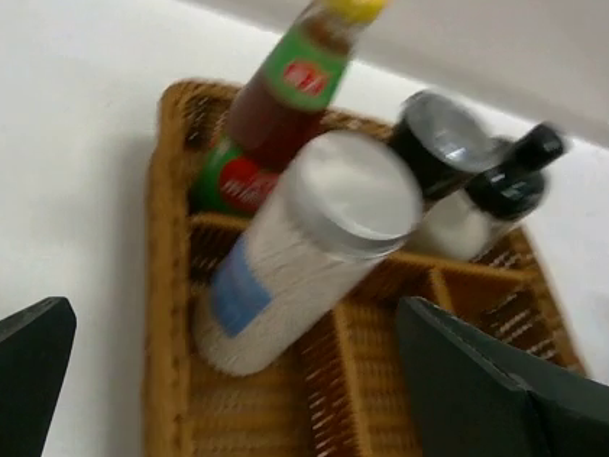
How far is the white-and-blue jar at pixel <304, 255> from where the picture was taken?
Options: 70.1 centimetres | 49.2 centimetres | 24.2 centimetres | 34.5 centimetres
24.2 centimetres

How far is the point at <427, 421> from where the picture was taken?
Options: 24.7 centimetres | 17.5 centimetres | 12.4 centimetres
12.4 centimetres

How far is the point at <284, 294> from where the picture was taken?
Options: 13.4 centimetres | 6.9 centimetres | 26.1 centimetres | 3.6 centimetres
26.1 centimetres

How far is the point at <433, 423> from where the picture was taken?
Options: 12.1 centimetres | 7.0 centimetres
12.1 centimetres

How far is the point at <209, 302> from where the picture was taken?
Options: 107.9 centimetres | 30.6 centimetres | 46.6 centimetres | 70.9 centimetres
30.6 centimetres

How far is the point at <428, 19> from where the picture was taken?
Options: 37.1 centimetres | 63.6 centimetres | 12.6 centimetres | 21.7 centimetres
63.6 centimetres

